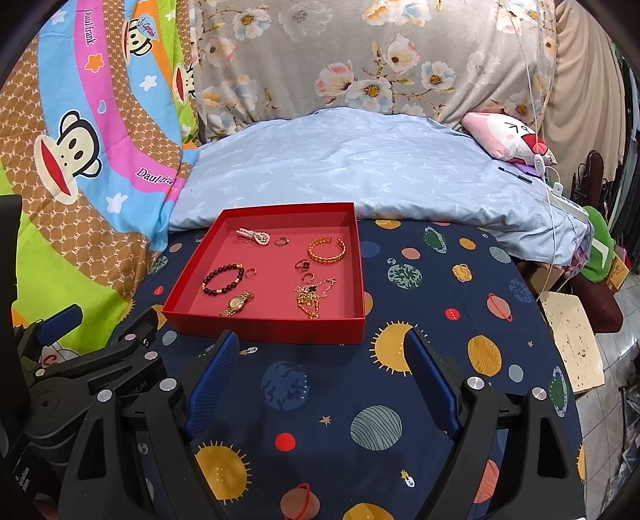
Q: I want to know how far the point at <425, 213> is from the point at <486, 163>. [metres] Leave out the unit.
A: 0.516
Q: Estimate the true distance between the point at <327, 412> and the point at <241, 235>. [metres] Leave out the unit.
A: 0.336
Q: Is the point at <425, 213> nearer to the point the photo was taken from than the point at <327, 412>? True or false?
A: False.
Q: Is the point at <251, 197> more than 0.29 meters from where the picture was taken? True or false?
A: True.
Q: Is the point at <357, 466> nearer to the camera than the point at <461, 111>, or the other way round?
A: point at <357, 466>
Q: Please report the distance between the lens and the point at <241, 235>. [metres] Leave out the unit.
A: 0.436
